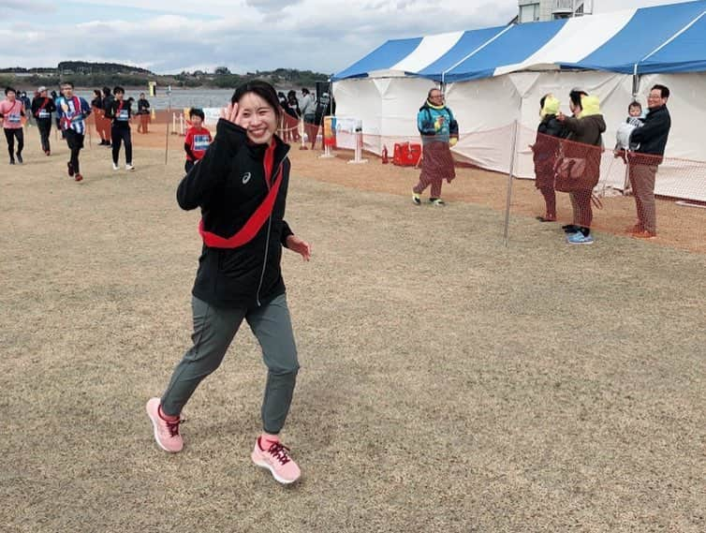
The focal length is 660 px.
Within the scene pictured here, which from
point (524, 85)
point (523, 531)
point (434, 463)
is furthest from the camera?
point (524, 85)

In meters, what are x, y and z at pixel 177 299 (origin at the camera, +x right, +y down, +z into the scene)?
(-1.56, 0.29, 5.85)

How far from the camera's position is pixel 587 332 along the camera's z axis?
513 centimetres

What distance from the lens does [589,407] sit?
12.8ft

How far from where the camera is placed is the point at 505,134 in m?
14.5

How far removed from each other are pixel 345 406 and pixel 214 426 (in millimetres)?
767

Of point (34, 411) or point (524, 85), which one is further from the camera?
point (524, 85)

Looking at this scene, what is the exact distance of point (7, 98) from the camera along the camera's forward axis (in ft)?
51.8

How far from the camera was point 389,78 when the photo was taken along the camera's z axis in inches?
685

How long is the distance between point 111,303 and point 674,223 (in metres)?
7.55

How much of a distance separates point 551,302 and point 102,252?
4.96 meters

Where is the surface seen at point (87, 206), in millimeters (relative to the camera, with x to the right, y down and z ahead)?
(-4223, -953, 10508)

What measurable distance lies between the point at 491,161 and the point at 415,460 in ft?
41.4

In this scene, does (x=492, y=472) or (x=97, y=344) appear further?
(x=97, y=344)

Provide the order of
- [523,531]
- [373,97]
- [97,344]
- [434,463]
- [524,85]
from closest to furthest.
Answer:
[523,531] → [434,463] → [97,344] → [524,85] → [373,97]

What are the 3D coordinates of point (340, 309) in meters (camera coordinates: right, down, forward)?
(-0.11, 0.37, 5.60)

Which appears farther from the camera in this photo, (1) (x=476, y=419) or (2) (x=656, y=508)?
(1) (x=476, y=419)

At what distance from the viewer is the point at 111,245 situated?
25.8 feet

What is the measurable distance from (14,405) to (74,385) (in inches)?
14.2

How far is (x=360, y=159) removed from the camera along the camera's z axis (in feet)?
56.8

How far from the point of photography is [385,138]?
17.3 metres

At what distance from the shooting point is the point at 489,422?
3.70m

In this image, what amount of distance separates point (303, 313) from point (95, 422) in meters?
2.15
